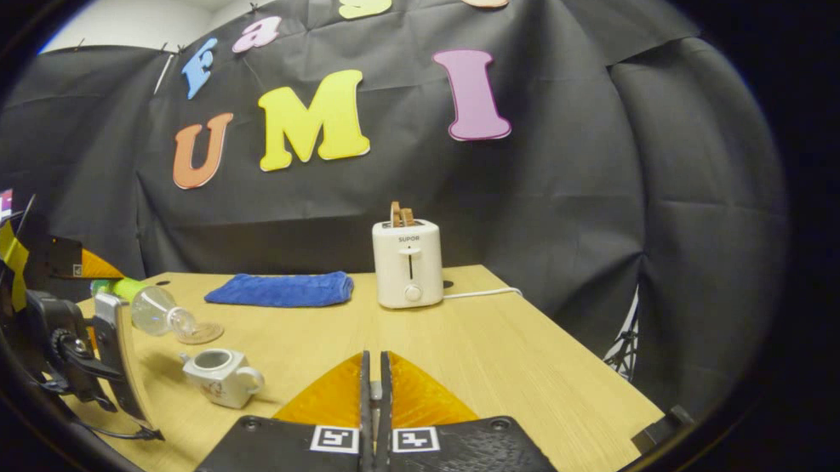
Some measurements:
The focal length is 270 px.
How wide is the white toaster near 405,243, so I know how far to open the claw?
A. 2.4 inches
B. 20.4 inches
C. 4.9 inches
D. 10.0 inches
-> C
The round coaster near 208,331 to the blue cloth near 295,290, how far?
A. 53.5 inches
B. 30.1 inches
C. 9.5 inches
D. 16.9 inches
-> C
